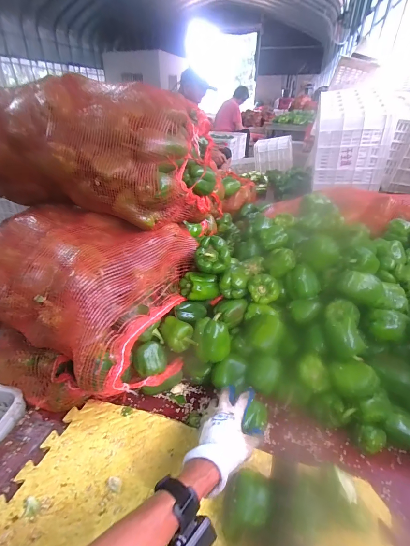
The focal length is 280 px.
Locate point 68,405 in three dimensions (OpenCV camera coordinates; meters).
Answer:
(-0.280, 0.273, 0.574)

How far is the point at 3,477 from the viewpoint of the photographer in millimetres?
485

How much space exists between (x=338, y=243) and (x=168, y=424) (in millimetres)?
551

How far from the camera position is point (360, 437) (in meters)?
0.513

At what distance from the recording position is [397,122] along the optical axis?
1.127 metres

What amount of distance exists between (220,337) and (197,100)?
203.3 cm

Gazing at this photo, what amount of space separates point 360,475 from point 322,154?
46.77 inches

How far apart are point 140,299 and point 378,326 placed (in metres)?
0.484

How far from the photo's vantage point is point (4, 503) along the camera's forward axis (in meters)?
0.447

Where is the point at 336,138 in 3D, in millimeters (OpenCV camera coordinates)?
(558, -573, 1187)

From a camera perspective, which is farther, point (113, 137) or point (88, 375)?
point (113, 137)

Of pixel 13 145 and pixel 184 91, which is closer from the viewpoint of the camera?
pixel 13 145

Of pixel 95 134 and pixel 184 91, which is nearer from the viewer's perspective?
pixel 95 134

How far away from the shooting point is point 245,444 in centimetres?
44.3

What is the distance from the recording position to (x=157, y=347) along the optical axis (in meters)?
0.596

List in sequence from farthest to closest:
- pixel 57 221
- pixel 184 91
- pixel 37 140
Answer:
pixel 184 91, pixel 57 221, pixel 37 140

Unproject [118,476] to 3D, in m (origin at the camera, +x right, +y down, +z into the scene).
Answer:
(-0.146, 0.343, 0.471)

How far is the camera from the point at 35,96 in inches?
23.56

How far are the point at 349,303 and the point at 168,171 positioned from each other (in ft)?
1.556

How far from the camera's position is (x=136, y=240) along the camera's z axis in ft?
2.138

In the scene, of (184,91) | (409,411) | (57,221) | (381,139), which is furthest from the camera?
(184,91)

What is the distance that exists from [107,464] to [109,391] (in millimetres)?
132

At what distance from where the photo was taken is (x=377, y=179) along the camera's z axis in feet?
4.147
